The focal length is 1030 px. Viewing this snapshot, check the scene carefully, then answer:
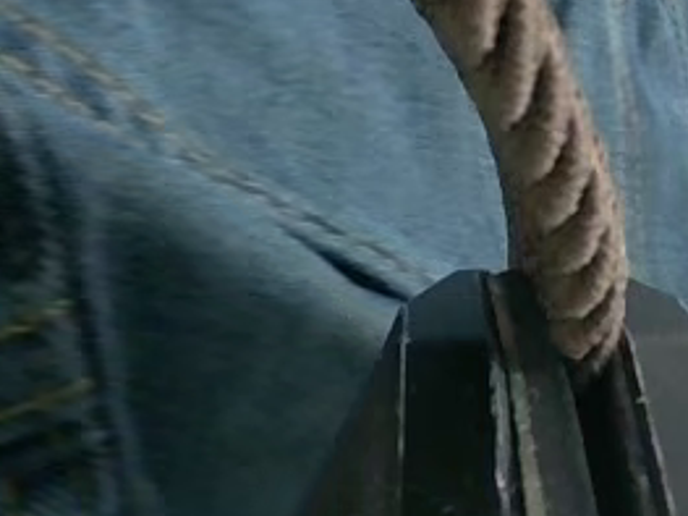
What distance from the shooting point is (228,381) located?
124 millimetres

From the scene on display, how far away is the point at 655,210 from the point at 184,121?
5.14 inches

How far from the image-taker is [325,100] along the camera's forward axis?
0.559 ft

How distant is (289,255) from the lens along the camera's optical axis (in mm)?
135

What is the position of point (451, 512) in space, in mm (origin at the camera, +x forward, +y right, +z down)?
(61, 6, 15)

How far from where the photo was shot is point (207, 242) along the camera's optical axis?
124mm

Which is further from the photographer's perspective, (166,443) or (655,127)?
(655,127)

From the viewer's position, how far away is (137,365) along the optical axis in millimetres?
118

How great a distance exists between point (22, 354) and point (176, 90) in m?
0.049

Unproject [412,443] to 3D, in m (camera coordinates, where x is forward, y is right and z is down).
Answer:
(0.065, 0.004, 0.012)

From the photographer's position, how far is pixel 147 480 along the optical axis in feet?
0.385

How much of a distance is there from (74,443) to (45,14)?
0.180 feet

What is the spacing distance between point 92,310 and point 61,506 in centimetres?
2.1

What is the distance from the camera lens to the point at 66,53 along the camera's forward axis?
135mm

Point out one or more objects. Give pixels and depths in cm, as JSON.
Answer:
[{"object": "brown braid", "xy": [500, 48], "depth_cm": 6.6}]

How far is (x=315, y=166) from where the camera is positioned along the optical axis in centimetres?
16.4
